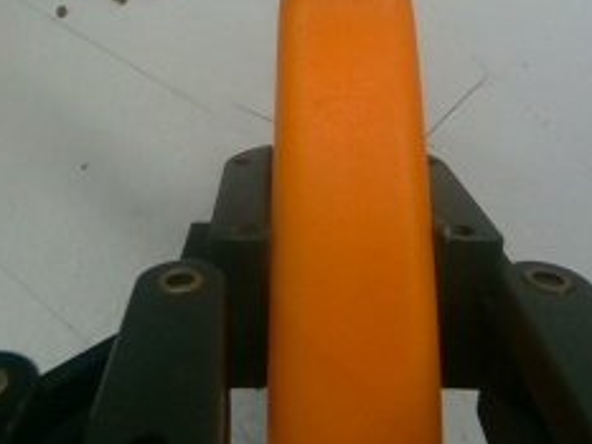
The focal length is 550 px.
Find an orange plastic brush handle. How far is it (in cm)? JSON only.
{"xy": [354, 333], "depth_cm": 7.1}
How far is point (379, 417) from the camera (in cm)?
6.7
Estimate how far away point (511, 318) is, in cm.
6.8
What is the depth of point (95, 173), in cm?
20.6
